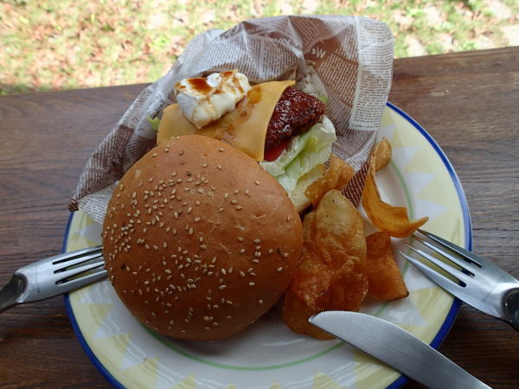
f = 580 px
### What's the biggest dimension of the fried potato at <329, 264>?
8 cm or so.

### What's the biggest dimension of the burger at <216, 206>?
15 cm or so.

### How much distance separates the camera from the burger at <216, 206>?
That's 31 cm.

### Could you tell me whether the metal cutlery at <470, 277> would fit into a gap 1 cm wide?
No.

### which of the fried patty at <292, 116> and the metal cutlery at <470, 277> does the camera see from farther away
The fried patty sits farther back.

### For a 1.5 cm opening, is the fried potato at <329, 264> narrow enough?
No.

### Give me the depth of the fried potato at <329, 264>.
The fried potato at <329, 264> sits about 32 cm away.

